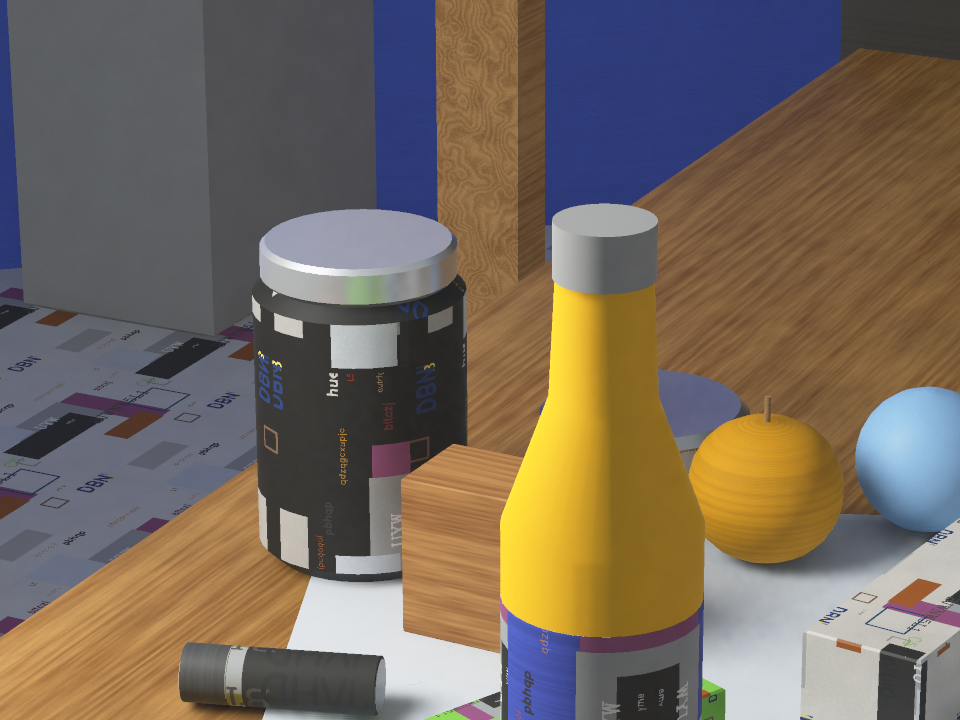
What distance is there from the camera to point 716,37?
426.9 centimetres

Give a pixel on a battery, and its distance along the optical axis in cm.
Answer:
(282, 678), 117.3 cm

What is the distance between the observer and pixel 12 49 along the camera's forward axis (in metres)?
3.919

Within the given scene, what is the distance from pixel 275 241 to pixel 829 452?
0.224 meters

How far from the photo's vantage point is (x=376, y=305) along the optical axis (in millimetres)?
1244

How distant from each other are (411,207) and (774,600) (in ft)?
9.860

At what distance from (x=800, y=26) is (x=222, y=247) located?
853mm

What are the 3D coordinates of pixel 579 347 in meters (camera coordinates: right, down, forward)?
(0.028, -0.004, 0.958)

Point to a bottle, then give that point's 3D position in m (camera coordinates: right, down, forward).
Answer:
[602, 502], at (0.035, 0.041, 0.963)

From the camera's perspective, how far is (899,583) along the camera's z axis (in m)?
1.197

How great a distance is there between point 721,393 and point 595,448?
0.413 m

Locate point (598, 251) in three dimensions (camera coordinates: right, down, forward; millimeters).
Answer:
(33, -30, 946)

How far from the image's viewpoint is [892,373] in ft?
4.901

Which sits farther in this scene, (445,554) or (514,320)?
(514,320)

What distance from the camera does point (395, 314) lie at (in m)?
1.246

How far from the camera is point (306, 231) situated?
1.280 metres

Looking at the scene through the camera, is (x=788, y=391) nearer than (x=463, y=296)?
No

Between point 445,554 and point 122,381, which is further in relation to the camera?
point 122,381

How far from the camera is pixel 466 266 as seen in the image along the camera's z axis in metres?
2.717
